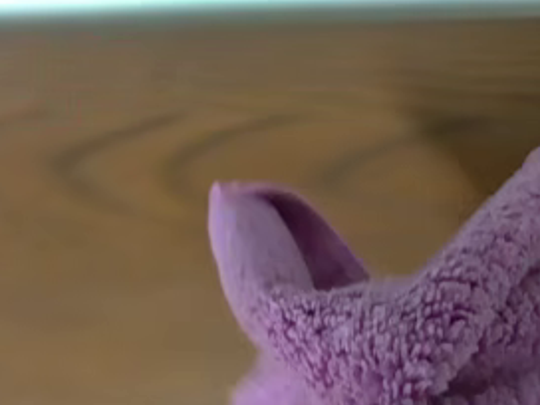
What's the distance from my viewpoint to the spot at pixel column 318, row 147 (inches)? 16.2in.
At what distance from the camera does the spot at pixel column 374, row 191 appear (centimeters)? 39.0cm.
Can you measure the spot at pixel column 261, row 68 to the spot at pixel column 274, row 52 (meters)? 0.014m.
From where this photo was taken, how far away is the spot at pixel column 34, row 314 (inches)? 18.6in.
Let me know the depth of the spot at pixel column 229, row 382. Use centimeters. 40.2cm.
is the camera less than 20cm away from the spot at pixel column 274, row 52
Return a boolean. False
